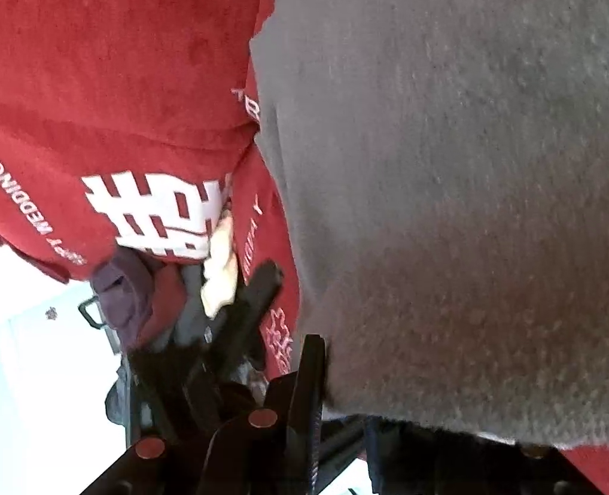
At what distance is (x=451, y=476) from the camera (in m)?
0.057

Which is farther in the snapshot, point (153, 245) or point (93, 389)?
point (93, 389)

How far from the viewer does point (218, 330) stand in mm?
143

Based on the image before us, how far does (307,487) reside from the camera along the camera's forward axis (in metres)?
0.066

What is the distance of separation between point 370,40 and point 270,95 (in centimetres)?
11.6

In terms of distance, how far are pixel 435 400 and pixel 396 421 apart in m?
0.014

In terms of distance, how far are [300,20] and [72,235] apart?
2.237 ft

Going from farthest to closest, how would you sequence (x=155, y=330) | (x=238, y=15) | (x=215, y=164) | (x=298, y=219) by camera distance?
(x=155, y=330), (x=215, y=164), (x=238, y=15), (x=298, y=219)

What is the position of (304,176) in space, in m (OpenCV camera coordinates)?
(0.000, -0.036, 0.186)

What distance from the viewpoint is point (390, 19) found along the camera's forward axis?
0.346 ft

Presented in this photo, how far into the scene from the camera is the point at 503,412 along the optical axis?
0.055m

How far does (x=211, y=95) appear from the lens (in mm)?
357

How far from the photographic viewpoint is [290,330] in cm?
50.8

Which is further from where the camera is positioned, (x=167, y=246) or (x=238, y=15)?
(x=167, y=246)

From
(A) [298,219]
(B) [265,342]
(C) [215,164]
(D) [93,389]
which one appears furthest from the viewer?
(D) [93,389]

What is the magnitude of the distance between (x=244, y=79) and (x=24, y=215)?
51.3 cm

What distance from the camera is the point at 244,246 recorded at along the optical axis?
641 millimetres

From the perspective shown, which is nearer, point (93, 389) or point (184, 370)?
point (184, 370)

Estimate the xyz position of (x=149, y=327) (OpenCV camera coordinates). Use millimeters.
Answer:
(-367, 184, 795)

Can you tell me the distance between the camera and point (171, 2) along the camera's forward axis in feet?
0.730

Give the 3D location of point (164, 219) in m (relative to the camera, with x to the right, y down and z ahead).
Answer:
(-0.256, -0.051, 0.634)

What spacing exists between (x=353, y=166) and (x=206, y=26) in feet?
0.720

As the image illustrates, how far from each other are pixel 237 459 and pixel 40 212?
2.233 ft
